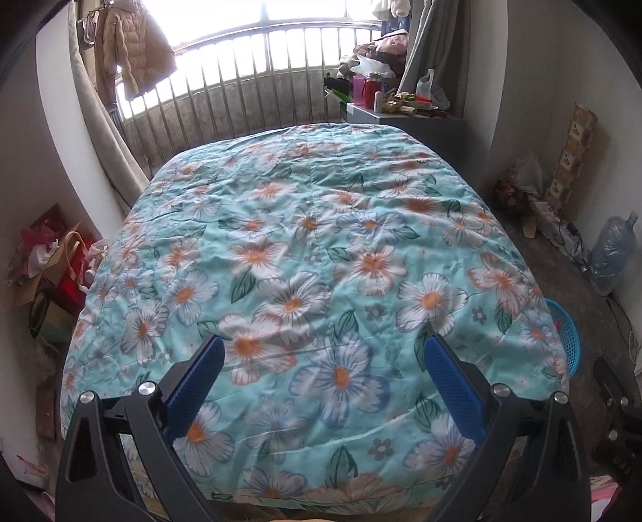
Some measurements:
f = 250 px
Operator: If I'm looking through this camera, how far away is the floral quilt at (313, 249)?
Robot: The camera is 251 millimeters from the floral quilt at (313, 249).
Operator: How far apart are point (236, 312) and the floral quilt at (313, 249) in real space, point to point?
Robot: 99 millimeters or so.
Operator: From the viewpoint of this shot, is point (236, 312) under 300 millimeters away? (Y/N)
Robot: Y.
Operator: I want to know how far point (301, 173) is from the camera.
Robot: I'd estimate 350 millimeters.
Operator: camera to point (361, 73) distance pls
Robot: Around 1150 millimeters.
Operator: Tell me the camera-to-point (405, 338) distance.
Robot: About 185 millimeters from the camera.
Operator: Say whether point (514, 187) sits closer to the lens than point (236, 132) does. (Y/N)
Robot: Y.
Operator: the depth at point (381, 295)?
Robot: 209 millimeters, roughly.
